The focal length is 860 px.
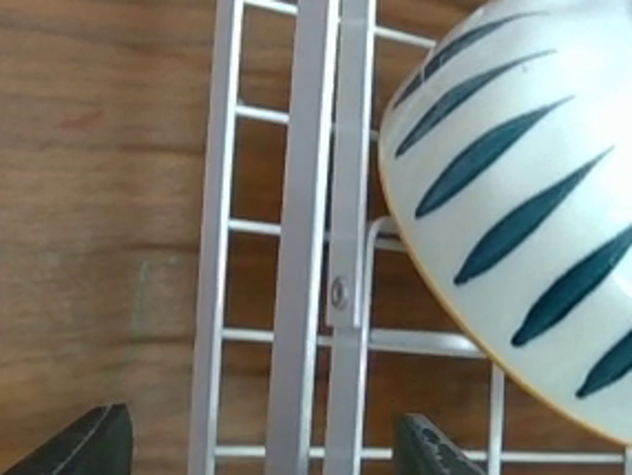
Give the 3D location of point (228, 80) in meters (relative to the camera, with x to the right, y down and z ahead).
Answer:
(-0.019, -0.034, 0.192)

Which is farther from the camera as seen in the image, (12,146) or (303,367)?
(12,146)

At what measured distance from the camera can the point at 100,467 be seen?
0.403ft

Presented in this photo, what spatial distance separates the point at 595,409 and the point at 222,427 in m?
0.115

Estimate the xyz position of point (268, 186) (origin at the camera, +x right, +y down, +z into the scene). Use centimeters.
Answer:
(-1.4, -1.5, 25.3)

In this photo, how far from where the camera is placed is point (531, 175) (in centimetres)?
15.2

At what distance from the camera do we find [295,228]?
0.145 m

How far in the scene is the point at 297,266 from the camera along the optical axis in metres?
0.143

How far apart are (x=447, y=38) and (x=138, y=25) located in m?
0.099

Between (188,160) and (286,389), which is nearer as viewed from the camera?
(286,389)

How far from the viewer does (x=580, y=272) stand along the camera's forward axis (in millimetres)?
149

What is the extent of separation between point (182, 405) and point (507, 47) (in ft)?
0.430

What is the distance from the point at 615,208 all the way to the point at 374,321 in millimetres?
123

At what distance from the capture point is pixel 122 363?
0.231 metres

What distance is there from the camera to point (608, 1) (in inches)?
6.73

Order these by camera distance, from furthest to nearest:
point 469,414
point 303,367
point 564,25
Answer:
point 469,414
point 564,25
point 303,367

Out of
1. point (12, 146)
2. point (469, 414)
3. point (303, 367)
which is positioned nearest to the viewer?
point (303, 367)

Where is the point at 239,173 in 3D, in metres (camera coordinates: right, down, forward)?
(-0.022, -0.018, 0.250)

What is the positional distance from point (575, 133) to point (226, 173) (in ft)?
0.250

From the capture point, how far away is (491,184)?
15.6 centimetres

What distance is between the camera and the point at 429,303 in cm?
27.0
